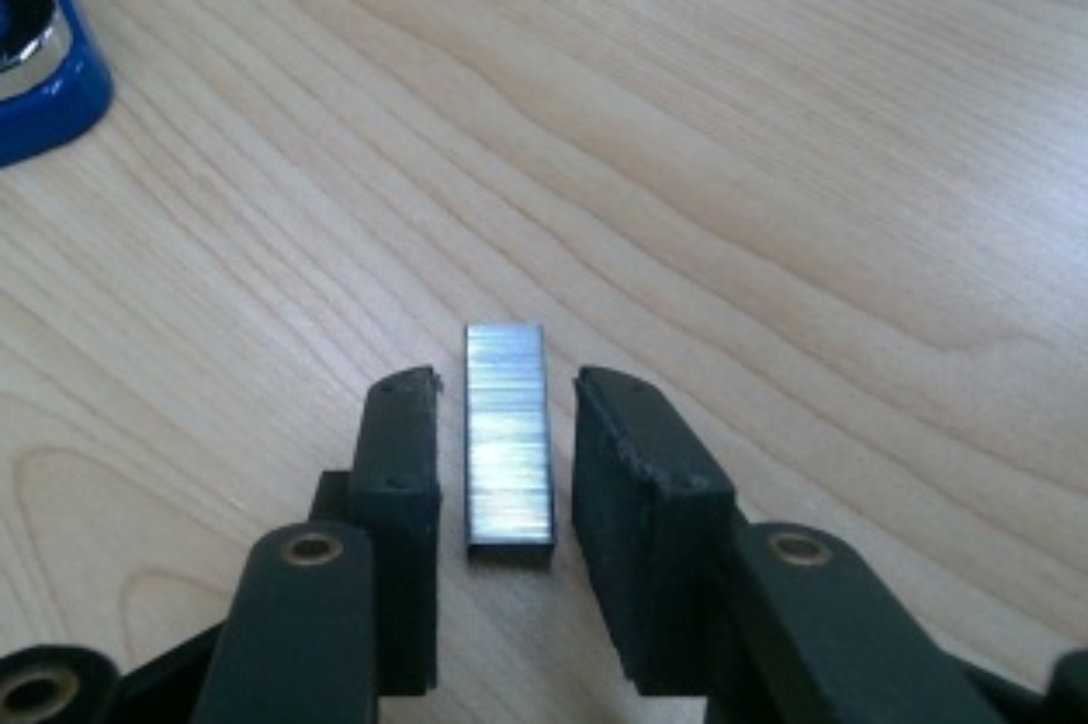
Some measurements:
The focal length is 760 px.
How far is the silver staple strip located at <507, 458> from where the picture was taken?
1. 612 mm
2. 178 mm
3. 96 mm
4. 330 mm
3
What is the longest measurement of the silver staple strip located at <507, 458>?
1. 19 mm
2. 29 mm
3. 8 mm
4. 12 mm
2
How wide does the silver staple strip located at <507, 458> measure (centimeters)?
1.0 cm
